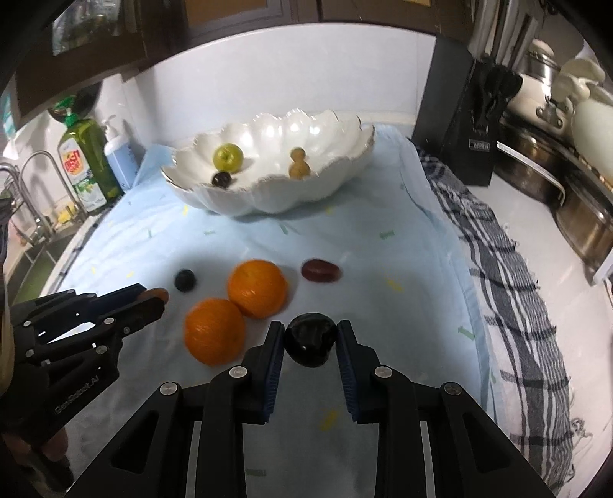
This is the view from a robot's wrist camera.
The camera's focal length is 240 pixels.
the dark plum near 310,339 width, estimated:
2.5 cm
